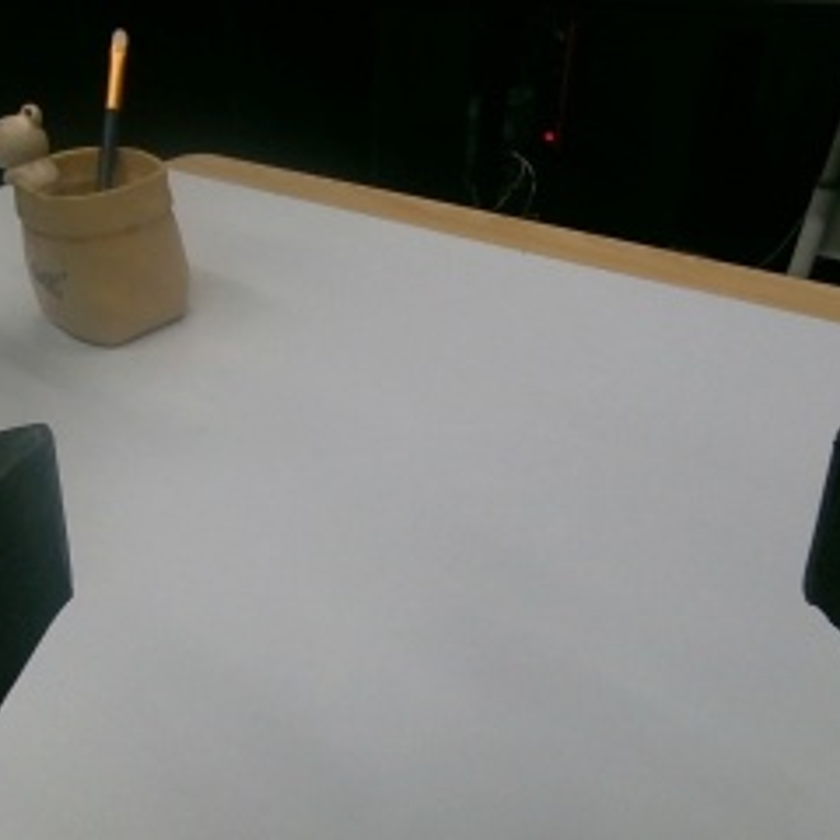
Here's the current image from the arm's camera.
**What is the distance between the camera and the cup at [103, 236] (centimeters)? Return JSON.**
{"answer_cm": 34}

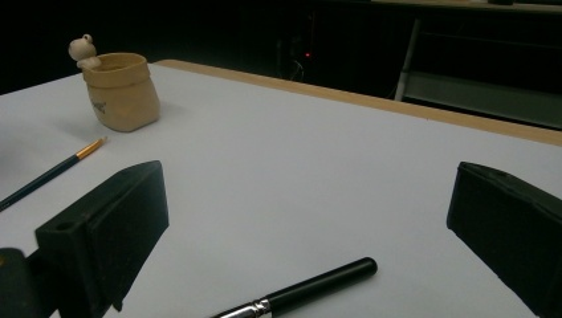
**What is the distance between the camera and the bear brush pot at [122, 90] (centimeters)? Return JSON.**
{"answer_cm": 32}

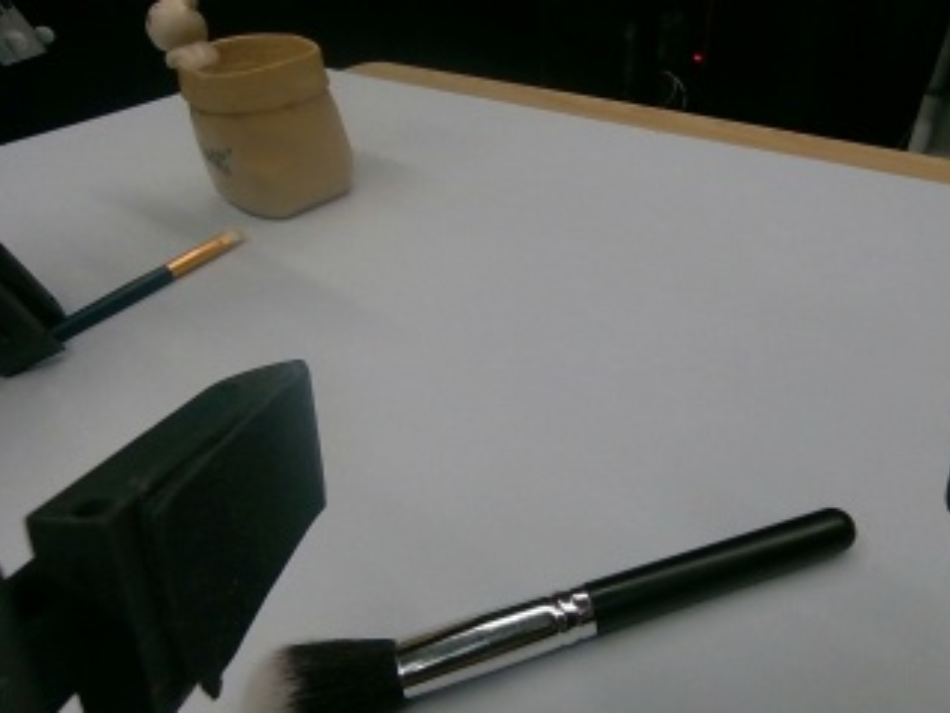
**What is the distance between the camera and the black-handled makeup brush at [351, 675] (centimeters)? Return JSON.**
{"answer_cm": 14}

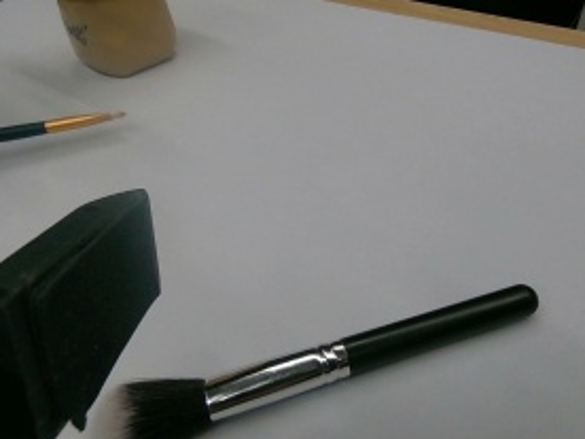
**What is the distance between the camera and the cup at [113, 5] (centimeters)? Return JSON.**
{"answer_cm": 31}

